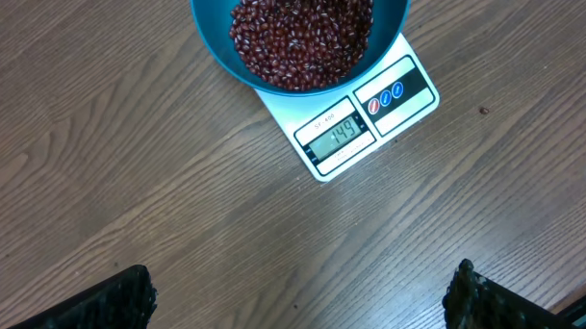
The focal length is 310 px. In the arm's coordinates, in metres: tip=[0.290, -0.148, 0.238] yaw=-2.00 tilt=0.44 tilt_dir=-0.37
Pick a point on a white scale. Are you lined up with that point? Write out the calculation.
White scale: at (406, 105)
Going straight down, the gripper lands at: (311, 201)
Gap right in the picture ≈ 0.096 m
Gap up in the picture ≈ 0.101 m
Picture right, in the arm's axes = (cos(yaw), sin(yaw)) = (cos(-2.00), sin(-2.00)) = (-0.416, -0.909)
Picture up, in the arm's axes = (-sin(yaw), cos(yaw)) = (0.909, -0.416)
Move = gap right × picture right + gap up × picture up = 0.096 × (-0.416, -0.909) + 0.101 × (0.909, -0.416) = (0.052, -0.129) m
Target = tip + move = (0.290, -0.148) + (0.052, -0.129) = (0.342, -0.277) m
Length of the move = √(0.052² + (-0.129)²) = 0.139 m
Lined up (within 0.02 m)? 0.139 ≥ 0.02, so no
